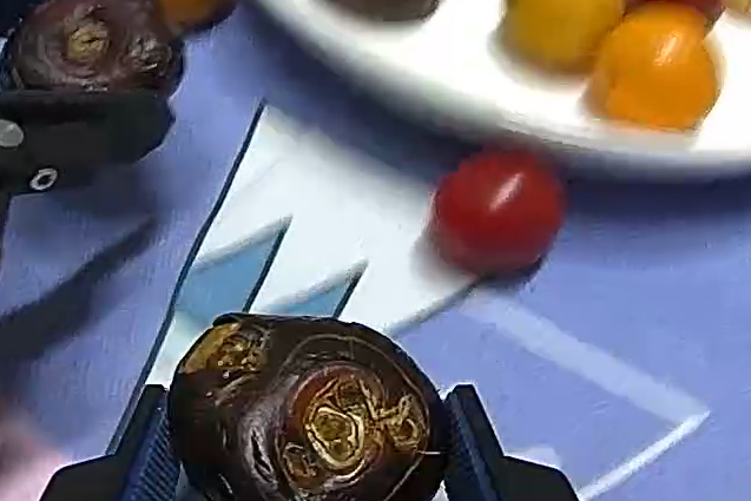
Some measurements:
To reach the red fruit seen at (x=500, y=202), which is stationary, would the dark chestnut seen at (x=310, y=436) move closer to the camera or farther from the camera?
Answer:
Farther.
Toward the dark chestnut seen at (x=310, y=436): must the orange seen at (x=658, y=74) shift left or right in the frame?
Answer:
Left.
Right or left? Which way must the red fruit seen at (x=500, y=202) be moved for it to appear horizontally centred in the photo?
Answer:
Left.
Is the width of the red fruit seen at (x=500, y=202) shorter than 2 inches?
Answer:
Yes.
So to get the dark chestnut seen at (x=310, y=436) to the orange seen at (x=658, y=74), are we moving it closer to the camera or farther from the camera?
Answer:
Farther.
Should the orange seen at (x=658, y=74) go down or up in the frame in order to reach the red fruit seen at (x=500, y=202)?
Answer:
Down.
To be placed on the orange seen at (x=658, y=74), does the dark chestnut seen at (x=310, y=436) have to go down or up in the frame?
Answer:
Up.
